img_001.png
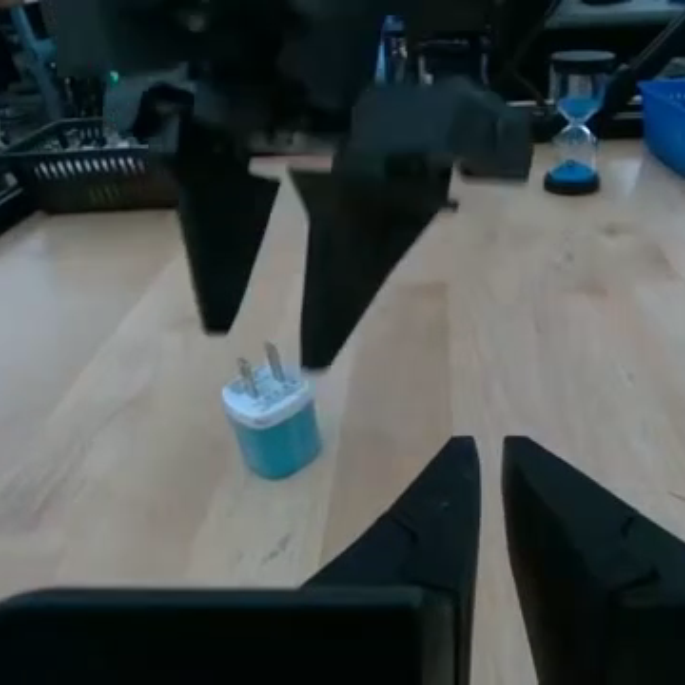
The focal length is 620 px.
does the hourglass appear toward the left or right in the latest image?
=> Right.
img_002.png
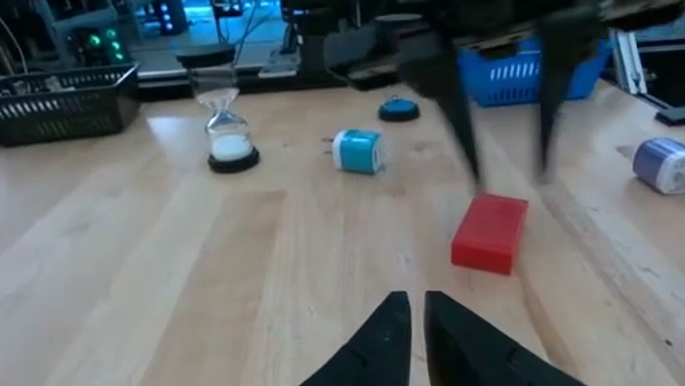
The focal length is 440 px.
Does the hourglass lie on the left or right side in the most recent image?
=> Left.
